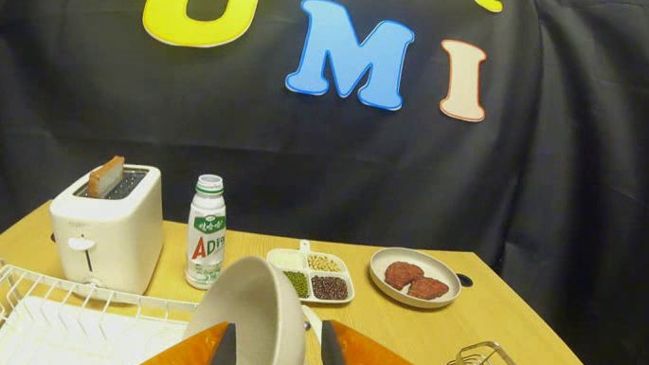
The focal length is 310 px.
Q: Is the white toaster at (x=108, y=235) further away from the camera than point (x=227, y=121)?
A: no
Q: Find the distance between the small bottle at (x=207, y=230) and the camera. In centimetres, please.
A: Maybe 39.6 cm.
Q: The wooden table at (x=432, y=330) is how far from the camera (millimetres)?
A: Looks like 431 mm.
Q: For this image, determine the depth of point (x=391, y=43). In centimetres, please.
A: Somewhere near 79.2 cm.
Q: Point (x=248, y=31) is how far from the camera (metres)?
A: Estimated at 0.688 m.
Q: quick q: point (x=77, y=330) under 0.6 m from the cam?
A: yes
